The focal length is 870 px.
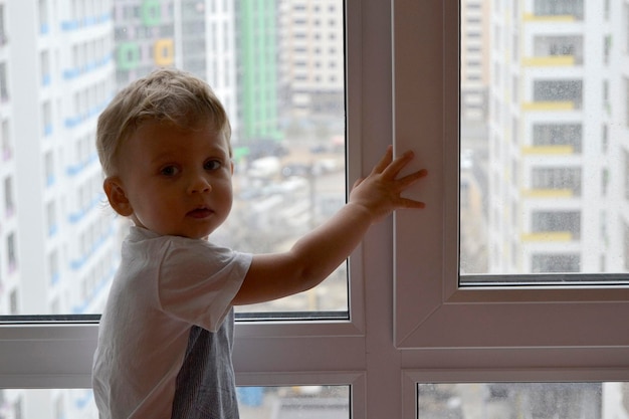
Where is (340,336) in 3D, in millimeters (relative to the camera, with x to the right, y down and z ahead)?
(40, 199, 1368)

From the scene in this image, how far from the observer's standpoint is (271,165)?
4.46 ft

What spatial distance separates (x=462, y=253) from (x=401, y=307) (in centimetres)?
13

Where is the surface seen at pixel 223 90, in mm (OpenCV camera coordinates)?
(-140, -183, 1342)

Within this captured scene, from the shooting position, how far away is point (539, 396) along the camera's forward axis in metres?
1.41

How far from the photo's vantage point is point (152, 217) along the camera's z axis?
3.90 ft

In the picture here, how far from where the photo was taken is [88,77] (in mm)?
1353

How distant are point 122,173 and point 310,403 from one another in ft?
1.66

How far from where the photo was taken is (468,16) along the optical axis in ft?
4.24

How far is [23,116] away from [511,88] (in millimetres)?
758

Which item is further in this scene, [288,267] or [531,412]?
[531,412]

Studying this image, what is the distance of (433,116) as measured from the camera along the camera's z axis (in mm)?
1278

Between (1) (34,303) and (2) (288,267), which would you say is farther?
(1) (34,303)

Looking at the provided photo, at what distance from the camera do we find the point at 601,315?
4.35 feet

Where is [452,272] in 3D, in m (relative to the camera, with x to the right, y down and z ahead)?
(0.21, 0.10, 1.33)

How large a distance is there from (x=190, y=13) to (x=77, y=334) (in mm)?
534

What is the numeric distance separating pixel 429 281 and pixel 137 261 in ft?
1.45

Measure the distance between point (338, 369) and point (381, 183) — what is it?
313mm

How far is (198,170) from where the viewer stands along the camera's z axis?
118 cm

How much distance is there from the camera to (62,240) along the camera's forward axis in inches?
55.1
